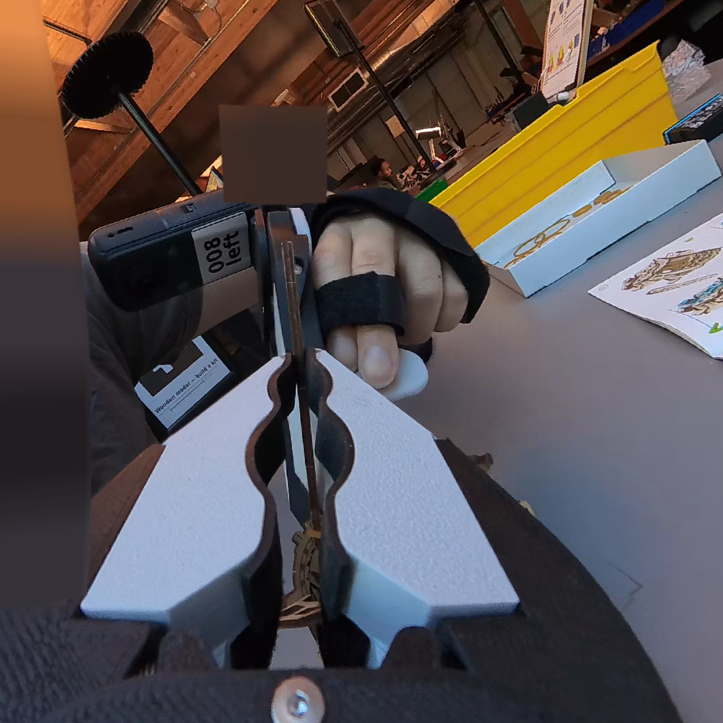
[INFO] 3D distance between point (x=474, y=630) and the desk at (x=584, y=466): 18 cm
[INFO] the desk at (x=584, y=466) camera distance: 22 cm
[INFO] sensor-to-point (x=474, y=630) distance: 6 cm
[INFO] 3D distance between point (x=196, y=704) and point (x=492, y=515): 5 cm
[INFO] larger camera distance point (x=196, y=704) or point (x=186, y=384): point (x=186, y=384)
